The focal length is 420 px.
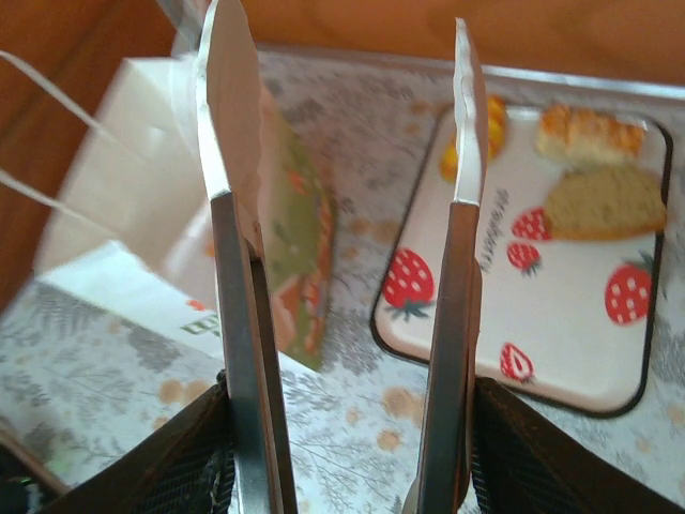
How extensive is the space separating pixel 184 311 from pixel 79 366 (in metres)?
0.34

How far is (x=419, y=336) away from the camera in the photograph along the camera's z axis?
45.3 cm

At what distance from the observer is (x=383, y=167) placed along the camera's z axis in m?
0.57

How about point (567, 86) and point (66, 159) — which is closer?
point (567, 86)

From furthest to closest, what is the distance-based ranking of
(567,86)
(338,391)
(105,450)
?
(567,86) > (105,450) > (338,391)

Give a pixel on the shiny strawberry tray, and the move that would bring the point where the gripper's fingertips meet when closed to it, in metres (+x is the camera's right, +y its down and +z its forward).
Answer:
(630, 354), offset (0.271, 0.057, 0.297)

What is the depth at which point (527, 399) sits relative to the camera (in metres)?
0.40

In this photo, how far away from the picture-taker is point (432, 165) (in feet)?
1.77

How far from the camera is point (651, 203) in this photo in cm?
41.6

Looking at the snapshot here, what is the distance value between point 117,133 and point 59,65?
0.44 m

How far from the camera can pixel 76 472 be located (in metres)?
0.50

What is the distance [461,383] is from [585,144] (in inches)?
18.50

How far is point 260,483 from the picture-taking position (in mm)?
77

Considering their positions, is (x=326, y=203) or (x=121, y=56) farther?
(x=121, y=56)

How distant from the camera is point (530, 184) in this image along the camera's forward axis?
495 mm

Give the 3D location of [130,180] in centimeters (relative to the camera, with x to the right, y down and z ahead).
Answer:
(-18.9, -7.1, 36.5)

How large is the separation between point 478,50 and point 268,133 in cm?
41.0

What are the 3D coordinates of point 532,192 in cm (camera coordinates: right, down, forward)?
(22.3, -8.1, 49.1)
